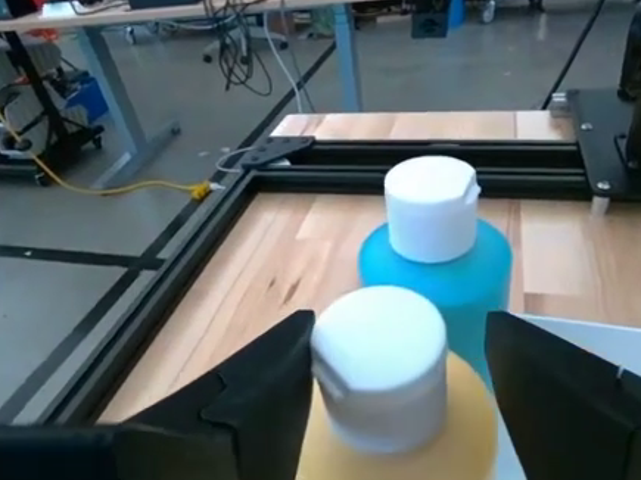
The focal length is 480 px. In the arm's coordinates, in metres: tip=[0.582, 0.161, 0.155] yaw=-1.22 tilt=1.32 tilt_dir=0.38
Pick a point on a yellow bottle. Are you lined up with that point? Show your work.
Yellow bottle: pixel (401, 439)
Spot straight below the gripper: (404, 336)
Gap right in the image ≈ -0.002 m
Gap up in the image ≈ -0.024 m
Image right, in the arm's axes = (cos(yaw), sin(yaw)) = (cos(-1.22), sin(-1.22)) = (0.344, -0.939)
Image up, in the arm's axes = (-sin(yaw), cos(yaw)) = (0.939, 0.344)
Move = gap right × image right + gap up × image up = -0.002 × (0.344, -0.939) + (-0.024) × (0.939, 0.344) = (-0.023, -0.006) m
New position = tip + move = (0.582, 0.161) + (-0.023, -0.006) = (0.559, 0.155) m
Length of the move = √((-0.023)² + (-0.006)²) = 0.024 m
Lined up (within 0.02 m)? 0.024 ≥ 0.02, so no
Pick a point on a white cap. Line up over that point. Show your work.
White cap: pixel (377, 339)
Spot straight below the gripper: (404, 336)
Gap right in the image ≈ -0.005 m
Gap up in the image ≈ -0.012 m
Image right, in the arm's axes = (cos(yaw), sin(yaw)) = (cos(-1.22), sin(-1.22)) = (0.344, -0.939)
Image up, in the arm's axes = (-sin(yaw), cos(yaw)) = (0.939, 0.344)
Move = gap right × image right + gap up × image up = -0.005 × (0.344, -0.939) + (-0.012) × (0.939, 0.344) = (-0.013, 0.001) m
New position = tip + move = (0.582, 0.161) + (-0.013, 0.001) = (0.569, 0.162) m
Length of the move = √((-0.013)² + 0.001²) = 0.013 m
Lined up before the move (within 0.02 m)? 0.013 < 0.02, so yes
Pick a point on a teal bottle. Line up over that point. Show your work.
Teal bottle: pixel (436, 253)
Spot straight below the gripper: (404, 336)
Gap right in the image ≈ 0.012 m
Gap up in the image ≈ 0.036 m
Image right, in the arm's axes = (cos(yaw), sin(yaw)) = (cos(-1.22), sin(-1.22)) = (0.344, -0.939)
Image up, in the arm's axes = (-sin(yaw), cos(yaw)) = (0.939, 0.344)
Move = gap right × image right + gap up × image up = 0.012 × (0.344, -0.939) + 0.036 × (0.939, 0.344) = (0.038, 0.001) m
New position = tip + move = (0.582, 0.161) + (0.038, 0.001) = (0.620, 0.162) m
Length of the move = √(0.038² + 0.001²) = 0.038 m
Lined up before the move (within 0.02 m)? 0.038 ≥ 0.02, so no
